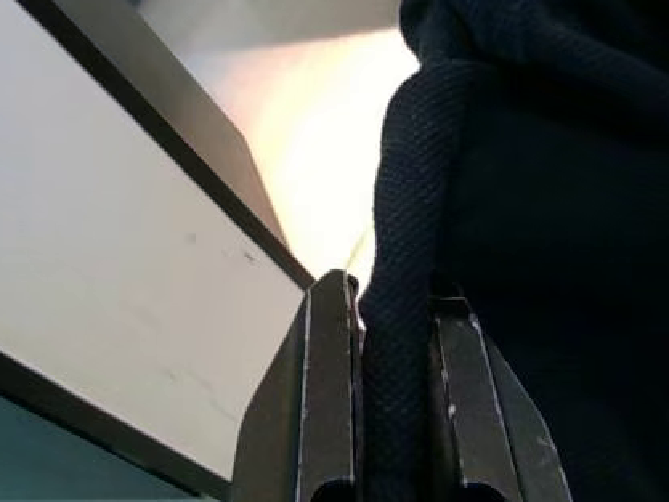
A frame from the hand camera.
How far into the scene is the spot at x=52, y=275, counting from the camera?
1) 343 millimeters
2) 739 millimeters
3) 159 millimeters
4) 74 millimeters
2
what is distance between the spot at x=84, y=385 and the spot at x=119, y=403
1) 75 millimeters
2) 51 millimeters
2
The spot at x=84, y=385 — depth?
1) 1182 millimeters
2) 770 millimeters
2
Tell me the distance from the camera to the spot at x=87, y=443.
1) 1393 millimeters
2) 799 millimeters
2
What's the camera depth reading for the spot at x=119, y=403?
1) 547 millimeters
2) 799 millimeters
2
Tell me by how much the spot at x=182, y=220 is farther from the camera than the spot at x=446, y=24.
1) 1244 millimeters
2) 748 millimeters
2
